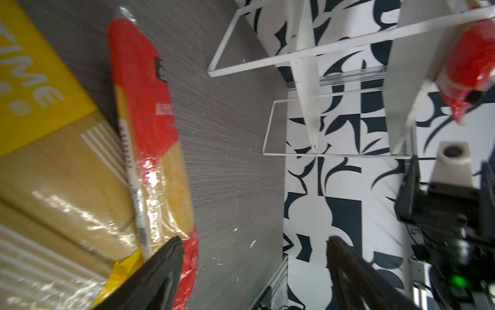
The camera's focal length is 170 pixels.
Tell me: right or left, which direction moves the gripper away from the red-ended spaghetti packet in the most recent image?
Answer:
right
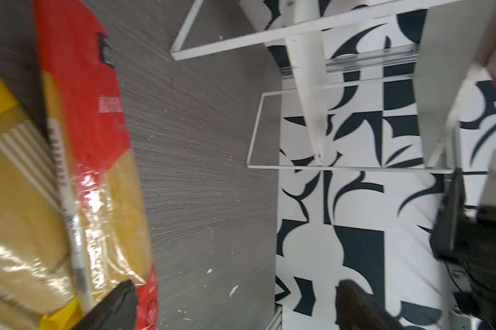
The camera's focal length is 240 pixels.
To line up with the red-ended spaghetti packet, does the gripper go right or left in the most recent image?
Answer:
left
